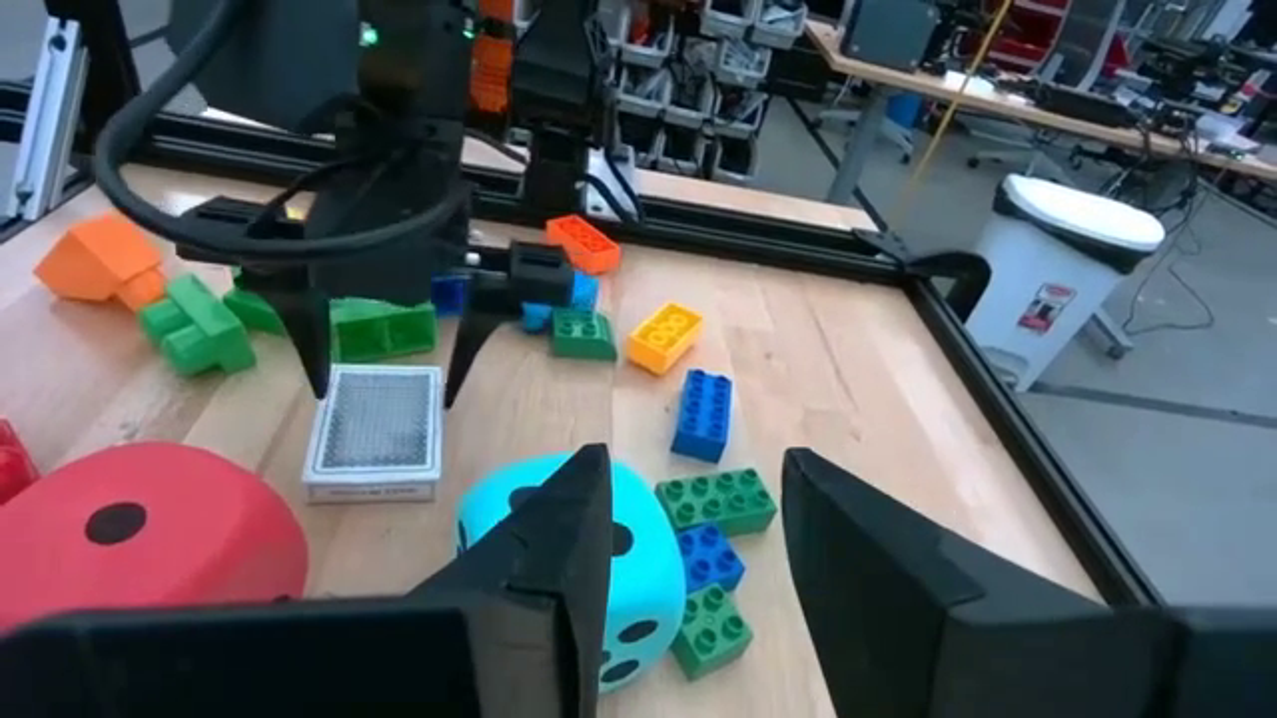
Question: Seen from the camera, does the orange brick seen at (591,250) have to move closer or farther to get over to the cyan die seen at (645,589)?
Answer: closer

Question: Getting the white card pack to the orange brick seen at (591,250) means moving it which way on screen, right or left?
Answer: right

Question: Is the white card pack narrow enough to grasp if the fingers open to 100 millimetres? Answer yes or no.
Answer: yes

Question: Based on the photo, is the blue brick seen at (707,387) too wide to grip with fingers that open to 14 millimetres? Answer yes or no.
Answer: yes

Question: Which horizontal direction does the white card pack take toward the cyan die in this image, right or left?
Answer: right

Question: How far should the blue brick seen at (707,387) move left/right, up/down and forward/back, in the camera's frame, to reach where the white card pack seen at (374,455) is? Answer in millimeters.
Answer: left 185, then down 32, then back 94

